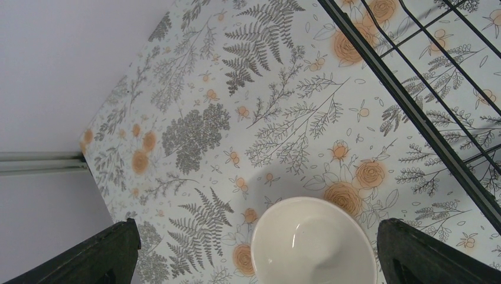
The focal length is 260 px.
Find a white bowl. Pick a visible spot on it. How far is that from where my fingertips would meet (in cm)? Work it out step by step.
Where the fingertips would meet: at (256, 233), depth: about 9.5 cm
White bowl: at (312, 248), depth: about 28.1 cm
Ahead = object depth - fingertip depth = 28.1 - 9.5 = 18.6 cm
Right of the fingertips: about 6.5 cm
Down from the fingertips: about 8.4 cm
Straight-line distance = sqrt(ahead^2 + right^2 + down^2) = sqrt(18.6^2 + 6.5^2 + 8.4^2) = 21.4 cm
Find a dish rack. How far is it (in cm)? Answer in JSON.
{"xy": [482, 197], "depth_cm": 11.7}
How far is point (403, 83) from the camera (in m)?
0.25
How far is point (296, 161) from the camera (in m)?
0.30
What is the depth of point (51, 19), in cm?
32.4
